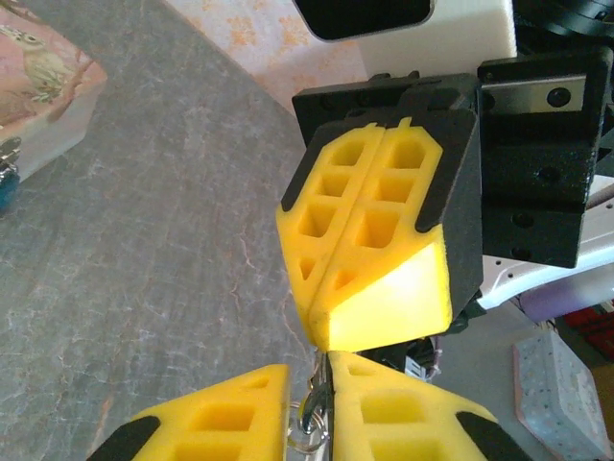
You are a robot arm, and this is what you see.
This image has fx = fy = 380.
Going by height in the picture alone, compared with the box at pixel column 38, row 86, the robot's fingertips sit lower.
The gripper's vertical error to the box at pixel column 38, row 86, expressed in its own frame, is 1.8 inches up.
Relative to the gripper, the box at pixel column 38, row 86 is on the left.
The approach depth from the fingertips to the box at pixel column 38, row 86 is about 9.5 inches.
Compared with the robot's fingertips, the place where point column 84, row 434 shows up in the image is lower.
